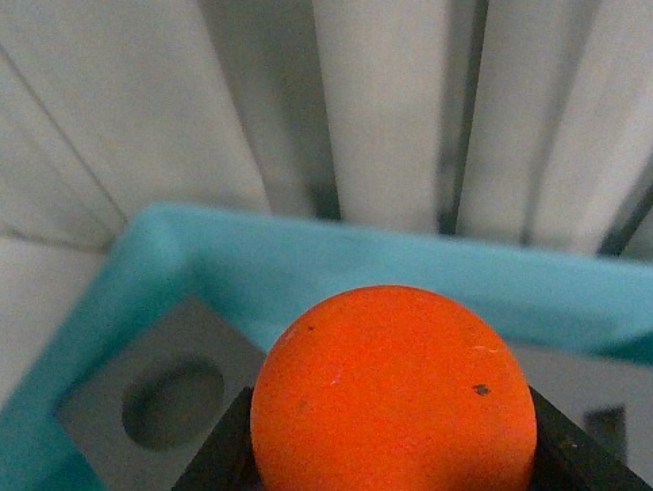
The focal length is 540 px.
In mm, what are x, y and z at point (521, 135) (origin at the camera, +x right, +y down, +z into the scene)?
(82, -46, 231)

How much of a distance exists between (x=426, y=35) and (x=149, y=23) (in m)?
0.127

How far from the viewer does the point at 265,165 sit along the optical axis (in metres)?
0.315

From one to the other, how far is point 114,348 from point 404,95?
8.08 inches

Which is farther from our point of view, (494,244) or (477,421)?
(494,244)

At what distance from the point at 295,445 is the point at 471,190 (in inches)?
8.43

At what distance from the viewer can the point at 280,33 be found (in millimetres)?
245

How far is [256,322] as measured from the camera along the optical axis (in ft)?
1.233

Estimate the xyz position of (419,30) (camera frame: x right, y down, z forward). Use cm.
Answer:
(3.6, -8.2, 21.0)

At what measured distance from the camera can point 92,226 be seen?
0.402 meters

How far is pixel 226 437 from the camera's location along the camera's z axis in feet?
0.260

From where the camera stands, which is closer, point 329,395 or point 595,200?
point 329,395

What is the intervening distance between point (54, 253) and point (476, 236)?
32.8 centimetres

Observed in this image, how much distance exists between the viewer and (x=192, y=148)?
1.000 feet

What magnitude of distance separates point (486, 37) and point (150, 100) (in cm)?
17.0

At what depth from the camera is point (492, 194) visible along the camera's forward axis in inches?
10.37

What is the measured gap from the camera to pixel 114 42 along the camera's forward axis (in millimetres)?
260

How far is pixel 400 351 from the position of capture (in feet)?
0.276

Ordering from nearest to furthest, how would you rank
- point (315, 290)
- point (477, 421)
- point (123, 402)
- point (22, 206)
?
point (477, 421) < point (123, 402) < point (315, 290) < point (22, 206)

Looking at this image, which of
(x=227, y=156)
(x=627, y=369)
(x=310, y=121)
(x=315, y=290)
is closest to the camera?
(x=627, y=369)

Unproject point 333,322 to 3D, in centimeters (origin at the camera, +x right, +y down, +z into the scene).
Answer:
(0.1, 1.3, 8.9)

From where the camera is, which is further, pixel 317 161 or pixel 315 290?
pixel 315 290

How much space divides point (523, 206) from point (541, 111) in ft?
0.187
